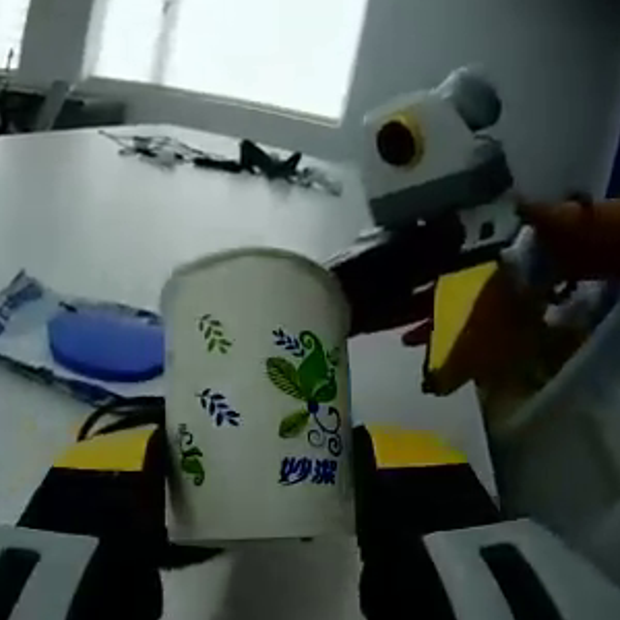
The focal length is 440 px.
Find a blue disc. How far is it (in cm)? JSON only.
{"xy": [108, 346], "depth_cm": 31.3}
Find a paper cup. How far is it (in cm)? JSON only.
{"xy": [255, 319], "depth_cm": 11.7}
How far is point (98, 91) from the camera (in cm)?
266.0
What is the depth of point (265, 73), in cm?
234.2
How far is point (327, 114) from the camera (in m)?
2.290
